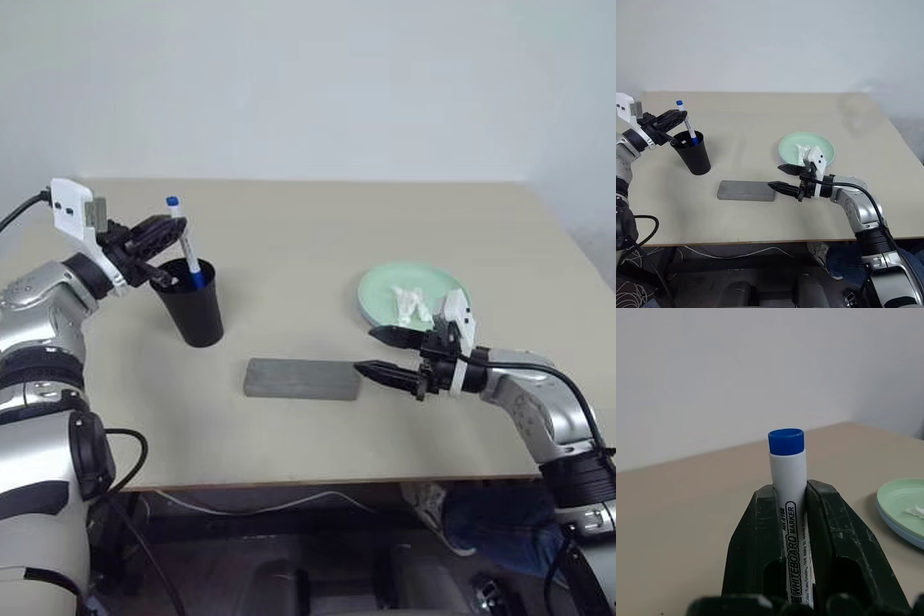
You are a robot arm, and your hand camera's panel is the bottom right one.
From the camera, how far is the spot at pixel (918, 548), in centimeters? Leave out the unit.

32.9

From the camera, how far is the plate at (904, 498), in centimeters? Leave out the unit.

42.2

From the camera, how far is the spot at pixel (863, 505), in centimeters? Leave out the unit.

41.9

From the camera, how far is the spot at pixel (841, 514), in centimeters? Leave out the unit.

7.3

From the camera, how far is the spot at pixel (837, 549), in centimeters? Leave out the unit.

6.2

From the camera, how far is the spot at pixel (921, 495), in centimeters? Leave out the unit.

42.4

